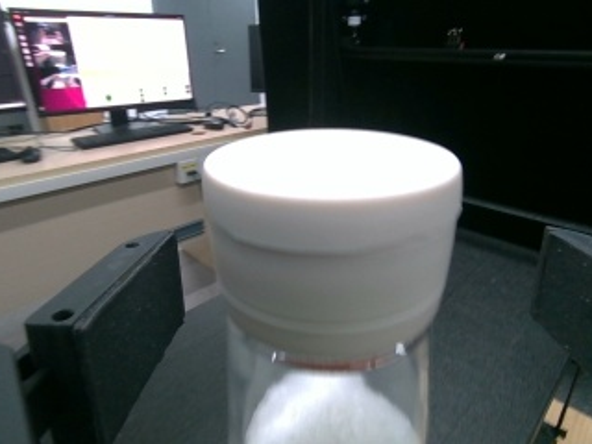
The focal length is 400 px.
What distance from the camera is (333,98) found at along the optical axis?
1.413 metres

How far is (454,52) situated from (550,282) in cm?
117.2

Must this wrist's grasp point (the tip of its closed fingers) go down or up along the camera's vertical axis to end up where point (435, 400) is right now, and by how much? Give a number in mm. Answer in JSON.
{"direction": "down", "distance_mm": 167}

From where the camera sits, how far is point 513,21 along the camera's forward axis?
3.311 ft

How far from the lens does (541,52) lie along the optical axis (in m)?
0.950

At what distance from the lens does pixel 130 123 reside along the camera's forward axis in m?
1.600

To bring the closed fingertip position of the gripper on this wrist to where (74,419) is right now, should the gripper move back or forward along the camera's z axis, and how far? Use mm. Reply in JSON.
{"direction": "back", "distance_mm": 47}

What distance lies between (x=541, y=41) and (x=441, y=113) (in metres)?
0.309

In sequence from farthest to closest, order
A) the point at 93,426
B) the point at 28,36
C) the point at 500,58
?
1. the point at 28,36
2. the point at 500,58
3. the point at 93,426

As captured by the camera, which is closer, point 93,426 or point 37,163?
point 93,426

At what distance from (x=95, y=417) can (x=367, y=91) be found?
4.644 ft

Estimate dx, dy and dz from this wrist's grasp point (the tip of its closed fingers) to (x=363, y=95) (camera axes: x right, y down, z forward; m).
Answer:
(0.220, -0.446, 1.268)

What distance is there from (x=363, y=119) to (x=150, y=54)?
2.779 feet

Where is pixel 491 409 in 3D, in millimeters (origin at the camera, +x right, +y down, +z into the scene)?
(186, 179, 372)

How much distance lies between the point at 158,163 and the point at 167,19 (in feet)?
1.990

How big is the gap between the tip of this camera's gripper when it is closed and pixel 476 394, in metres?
0.361

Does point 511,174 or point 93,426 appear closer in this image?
point 93,426

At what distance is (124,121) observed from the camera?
158.0cm

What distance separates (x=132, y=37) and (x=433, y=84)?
1.083 metres

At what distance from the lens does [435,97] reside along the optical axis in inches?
47.02

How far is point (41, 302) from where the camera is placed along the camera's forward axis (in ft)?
4.173

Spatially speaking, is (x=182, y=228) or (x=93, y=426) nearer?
(x=93, y=426)

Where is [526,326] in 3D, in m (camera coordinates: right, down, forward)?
(0.287, 0.130, 0.485)

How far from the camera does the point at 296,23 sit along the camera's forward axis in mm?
1261

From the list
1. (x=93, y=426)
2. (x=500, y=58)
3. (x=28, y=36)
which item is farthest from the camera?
(x=28, y=36)

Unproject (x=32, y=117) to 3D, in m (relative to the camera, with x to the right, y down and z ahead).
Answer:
(-0.930, -0.370, 1.442)

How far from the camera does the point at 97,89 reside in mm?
1459
